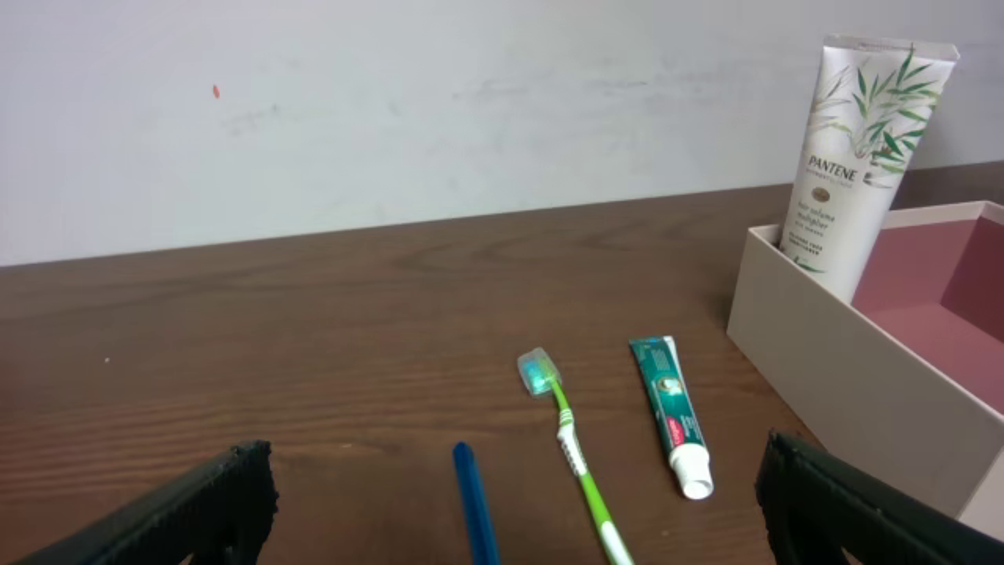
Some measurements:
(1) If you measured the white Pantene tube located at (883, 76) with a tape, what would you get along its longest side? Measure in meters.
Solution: 0.129 m
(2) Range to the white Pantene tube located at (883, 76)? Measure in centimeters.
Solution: 25.9 cm
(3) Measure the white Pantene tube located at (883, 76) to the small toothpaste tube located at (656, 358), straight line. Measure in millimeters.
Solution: 207 mm
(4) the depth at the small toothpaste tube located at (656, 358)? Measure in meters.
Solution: 0.356 m
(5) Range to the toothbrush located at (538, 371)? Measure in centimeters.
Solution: 36.3 cm
